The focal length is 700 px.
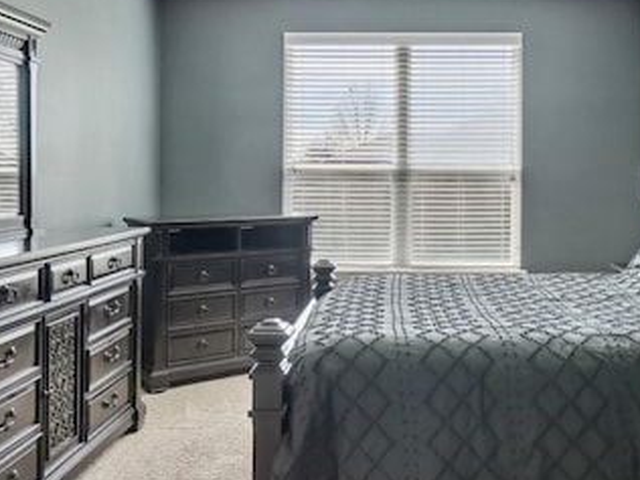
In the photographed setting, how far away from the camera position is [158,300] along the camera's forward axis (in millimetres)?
4452

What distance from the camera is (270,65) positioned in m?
5.33

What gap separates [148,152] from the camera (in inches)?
207

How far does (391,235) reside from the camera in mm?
5402

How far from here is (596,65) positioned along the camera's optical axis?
5008mm

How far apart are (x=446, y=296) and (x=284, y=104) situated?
2733 millimetres

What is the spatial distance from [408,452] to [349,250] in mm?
3326

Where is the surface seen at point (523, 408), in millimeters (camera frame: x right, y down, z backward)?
(627, 513, -2150)

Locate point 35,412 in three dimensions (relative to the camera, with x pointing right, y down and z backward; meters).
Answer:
(-1.05, 0.64, -2.87)

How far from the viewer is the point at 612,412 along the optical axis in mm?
2118

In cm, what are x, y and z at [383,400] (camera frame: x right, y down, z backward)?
(20, 48, -219)

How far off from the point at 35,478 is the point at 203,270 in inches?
73.1

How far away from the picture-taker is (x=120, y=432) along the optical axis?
3.66m

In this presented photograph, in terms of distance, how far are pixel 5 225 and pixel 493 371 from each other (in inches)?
90.7

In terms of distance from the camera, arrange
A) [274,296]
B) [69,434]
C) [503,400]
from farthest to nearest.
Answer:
[274,296]
[69,434]
[503,400]

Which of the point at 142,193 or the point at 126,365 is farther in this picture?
the point at 142,193

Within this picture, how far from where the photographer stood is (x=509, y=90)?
515cm

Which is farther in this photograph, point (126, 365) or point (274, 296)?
point (274, 296)

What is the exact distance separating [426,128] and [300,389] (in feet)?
11.2

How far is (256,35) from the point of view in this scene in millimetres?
5313

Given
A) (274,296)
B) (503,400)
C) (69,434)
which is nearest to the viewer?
(503,400)

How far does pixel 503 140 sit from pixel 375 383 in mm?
3459

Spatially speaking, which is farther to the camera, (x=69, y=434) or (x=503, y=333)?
(x=69, y=434)
